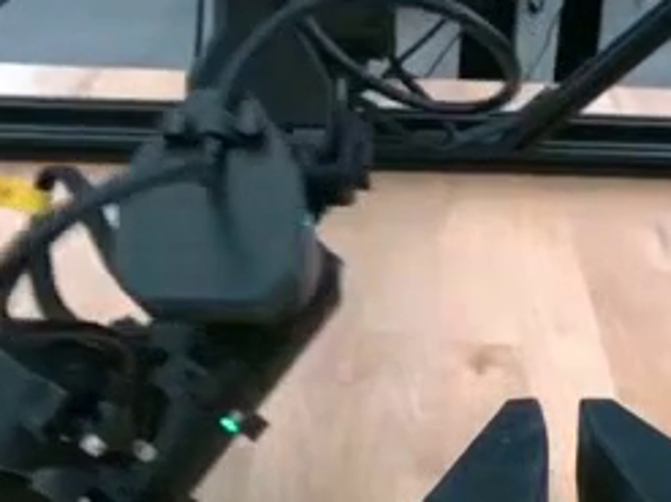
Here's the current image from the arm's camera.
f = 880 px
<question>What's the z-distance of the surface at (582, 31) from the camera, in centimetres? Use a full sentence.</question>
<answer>The surface at (582, 31) has a depth from the camera of 156.8 centimetres.</answer>
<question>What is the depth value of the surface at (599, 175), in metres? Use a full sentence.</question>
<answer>The surface at (599, 175) is at a depth of 0.658 metres.</answer>
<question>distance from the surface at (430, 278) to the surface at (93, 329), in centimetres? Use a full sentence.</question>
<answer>In the real scene, the surface at (430, 278) and the surface at (93, 329) are separated by 26.3 centimetres, point to point.</answer>
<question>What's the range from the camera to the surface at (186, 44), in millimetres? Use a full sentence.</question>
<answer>From the viewpoint of this photo, the surface at (186, 44) is 3197 millimetres away.</answer>
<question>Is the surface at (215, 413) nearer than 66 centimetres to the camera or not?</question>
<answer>yes</answer>
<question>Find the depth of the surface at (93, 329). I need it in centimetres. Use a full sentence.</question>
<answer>The z-distance from the camera to the surface at (93, 329) is 33.5 centimetres.</answer>
